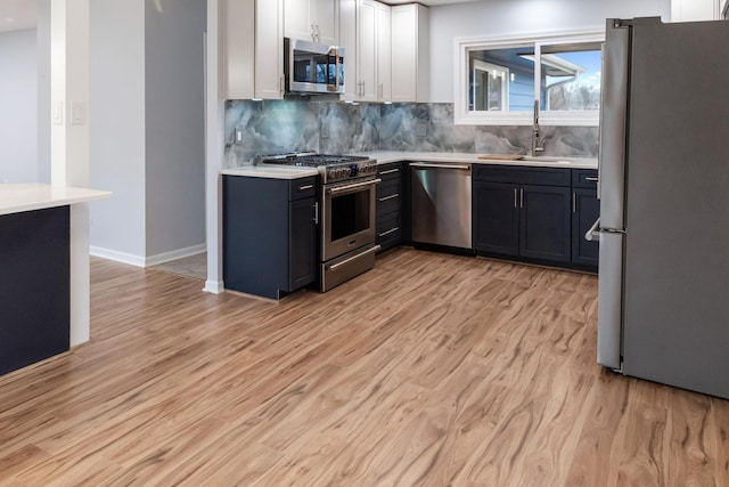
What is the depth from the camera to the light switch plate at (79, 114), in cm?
321.3
